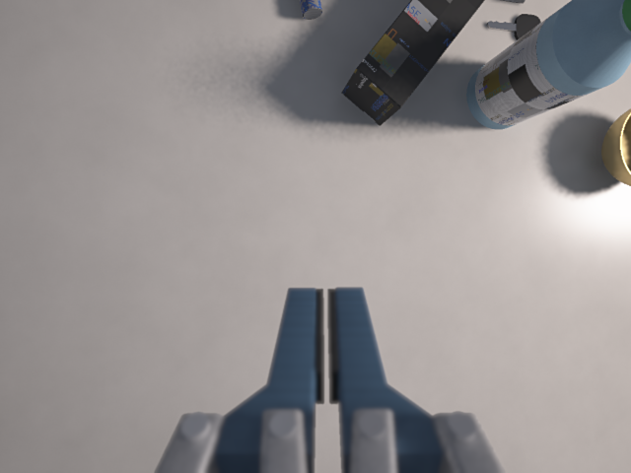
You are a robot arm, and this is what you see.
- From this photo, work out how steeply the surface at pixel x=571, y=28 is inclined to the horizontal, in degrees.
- 57°.
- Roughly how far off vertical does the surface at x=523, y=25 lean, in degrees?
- 90°.
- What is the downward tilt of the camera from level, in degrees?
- 81°.
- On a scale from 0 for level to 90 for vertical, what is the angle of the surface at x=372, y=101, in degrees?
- 90°.
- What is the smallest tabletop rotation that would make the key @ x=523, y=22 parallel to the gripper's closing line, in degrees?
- 2°.
